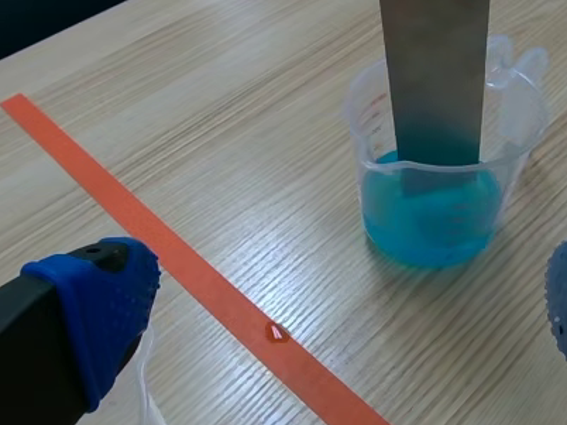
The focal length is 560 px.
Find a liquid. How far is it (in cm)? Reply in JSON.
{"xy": [435, 226], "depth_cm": 27.4}
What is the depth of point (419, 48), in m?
0.220
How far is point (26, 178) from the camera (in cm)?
38.0
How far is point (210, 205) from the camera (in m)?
0.349
